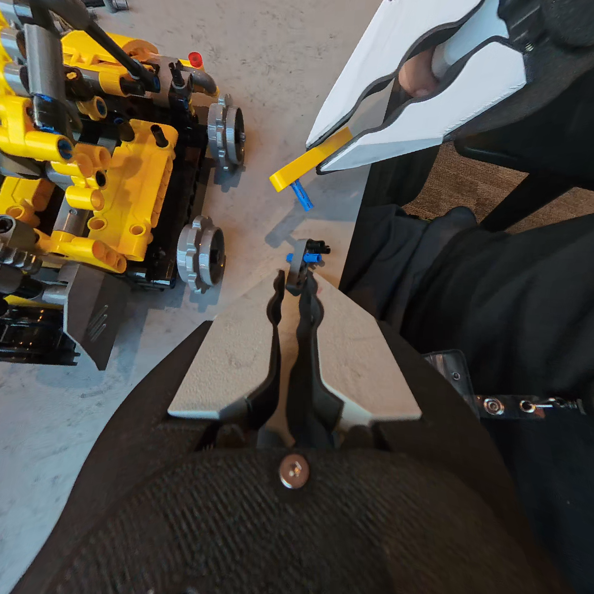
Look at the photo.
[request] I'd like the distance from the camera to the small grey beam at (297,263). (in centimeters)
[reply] 14.2 cm, roughly.
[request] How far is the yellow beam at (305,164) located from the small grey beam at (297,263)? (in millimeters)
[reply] Somewhere around 53 mm.
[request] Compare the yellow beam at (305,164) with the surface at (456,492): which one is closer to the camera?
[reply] Should be the surface at (456,492).
